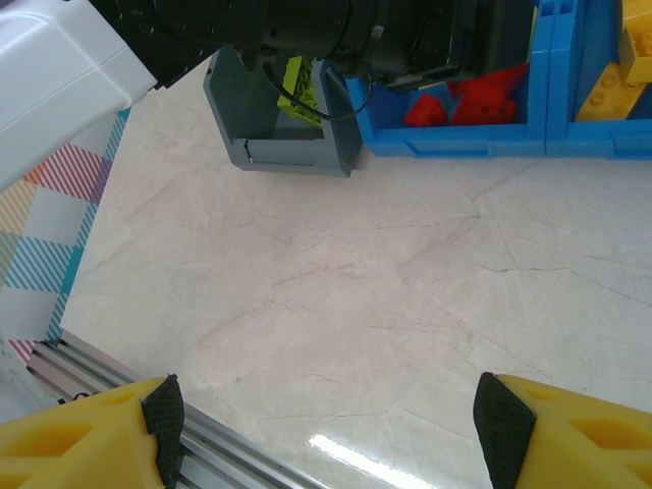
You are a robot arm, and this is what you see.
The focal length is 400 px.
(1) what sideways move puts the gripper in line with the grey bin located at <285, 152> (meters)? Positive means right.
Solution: -0.041
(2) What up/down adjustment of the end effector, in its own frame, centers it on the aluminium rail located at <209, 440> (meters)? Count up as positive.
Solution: -0.333
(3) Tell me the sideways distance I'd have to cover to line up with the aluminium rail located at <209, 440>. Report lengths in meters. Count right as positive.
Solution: -0.132
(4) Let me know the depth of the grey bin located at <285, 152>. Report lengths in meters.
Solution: 0.421
